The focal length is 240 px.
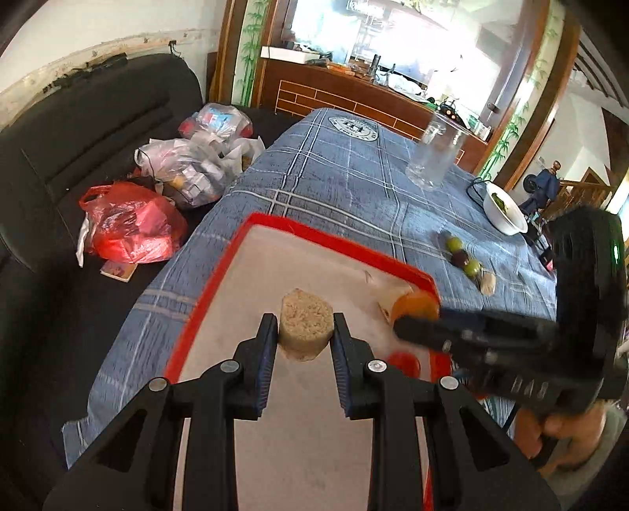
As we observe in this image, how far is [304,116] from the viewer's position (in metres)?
1.053

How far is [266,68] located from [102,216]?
1019 mm

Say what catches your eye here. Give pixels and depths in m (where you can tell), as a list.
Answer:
- black sofa [79,129]
- orange [418,306]: 0.146 m
- red-rimmed tray [315,232]: 0.223 m
- clear glass pitcher [434,155]
- blue plaid cloth [346,188]
- white bowl [505,210]

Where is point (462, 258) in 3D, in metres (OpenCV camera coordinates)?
(0.224, 0.000, 0.287)

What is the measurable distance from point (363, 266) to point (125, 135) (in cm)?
87.3

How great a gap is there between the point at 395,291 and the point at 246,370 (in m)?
0.169

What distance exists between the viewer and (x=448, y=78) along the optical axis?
0.831 m

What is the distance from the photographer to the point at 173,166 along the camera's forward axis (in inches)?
23.55

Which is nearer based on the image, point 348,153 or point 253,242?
point 253,242

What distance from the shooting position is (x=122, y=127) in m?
0.563

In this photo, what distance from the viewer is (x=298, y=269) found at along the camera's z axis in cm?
22.2

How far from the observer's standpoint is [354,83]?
0.857 metres

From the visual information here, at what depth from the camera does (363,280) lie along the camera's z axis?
236 mm

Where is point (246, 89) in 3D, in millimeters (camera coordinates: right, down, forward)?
(-332, -999, 1151)

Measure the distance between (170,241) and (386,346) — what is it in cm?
53.4

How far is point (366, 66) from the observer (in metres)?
0.893

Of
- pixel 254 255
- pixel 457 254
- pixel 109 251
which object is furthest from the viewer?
pixel 109 251

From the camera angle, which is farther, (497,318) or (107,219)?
(107,219)
